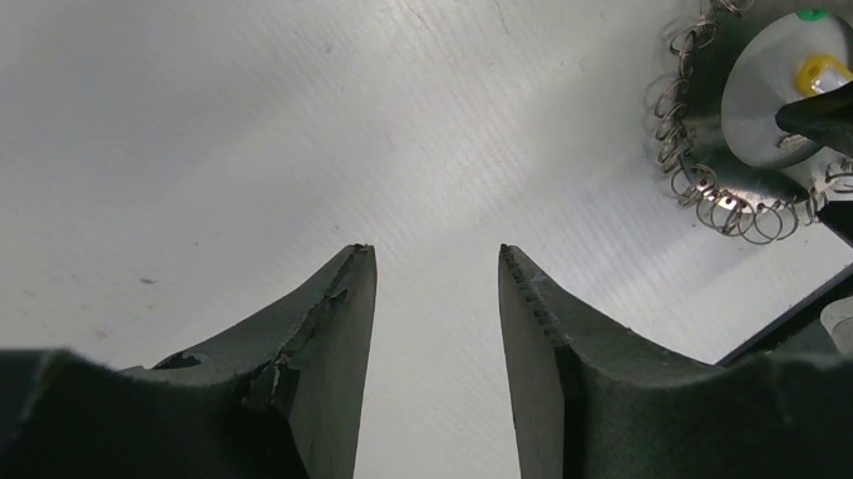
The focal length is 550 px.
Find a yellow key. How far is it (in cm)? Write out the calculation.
Location: (824, 74)
Edge pixels: (798, 86), (842, 63)
Apparent size = √((842 − 798)² + (86 − 63)²) = 50 px
Physical size ≈ 2.8 cm
Depth = focal length × physical size ÷ apparent size = 550 × 2.8 ÷ 50 = 30.8 cm
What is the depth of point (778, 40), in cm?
28.2
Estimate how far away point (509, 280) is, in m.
0.13
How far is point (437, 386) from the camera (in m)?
0.31
